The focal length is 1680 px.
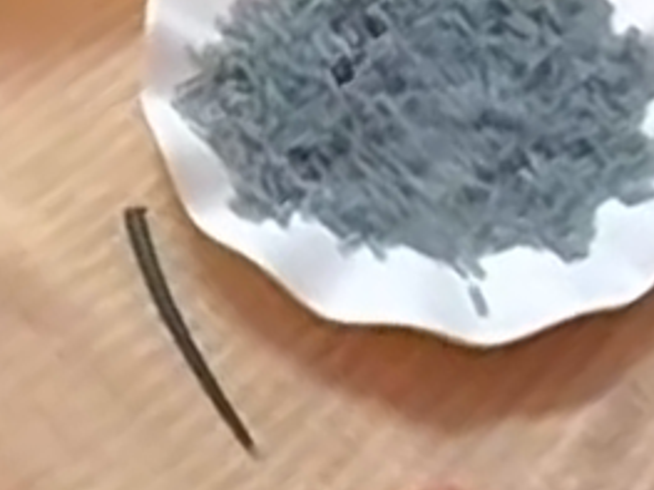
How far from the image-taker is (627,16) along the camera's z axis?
1.883 feet

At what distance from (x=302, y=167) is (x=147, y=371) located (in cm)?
8.2

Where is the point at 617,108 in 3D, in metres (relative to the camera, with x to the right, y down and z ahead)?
(0.095, -0.045, 0.558)

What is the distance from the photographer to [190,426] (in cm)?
48.9

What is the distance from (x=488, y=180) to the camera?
0.538 metres

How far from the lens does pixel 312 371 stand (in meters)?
0.499

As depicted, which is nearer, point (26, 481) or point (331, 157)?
point (26, 481)

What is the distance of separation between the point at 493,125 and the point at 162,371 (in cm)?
13.7

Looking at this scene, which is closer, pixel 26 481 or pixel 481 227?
pixel 26 481

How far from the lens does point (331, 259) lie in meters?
0.511

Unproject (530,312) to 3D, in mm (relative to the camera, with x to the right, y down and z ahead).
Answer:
(62, 20, 519)

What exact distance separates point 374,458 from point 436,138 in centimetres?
11.2

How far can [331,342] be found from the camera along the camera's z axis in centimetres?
50.4

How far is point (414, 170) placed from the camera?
21.04 inches

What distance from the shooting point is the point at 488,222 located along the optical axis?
1.748 feet

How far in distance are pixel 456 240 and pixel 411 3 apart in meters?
0.086

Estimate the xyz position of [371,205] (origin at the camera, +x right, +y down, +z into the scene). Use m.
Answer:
(0.014, -0.012, 0.525)

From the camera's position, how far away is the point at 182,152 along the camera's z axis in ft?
1.693

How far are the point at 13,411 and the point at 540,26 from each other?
0.218 metres

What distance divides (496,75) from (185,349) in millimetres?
141
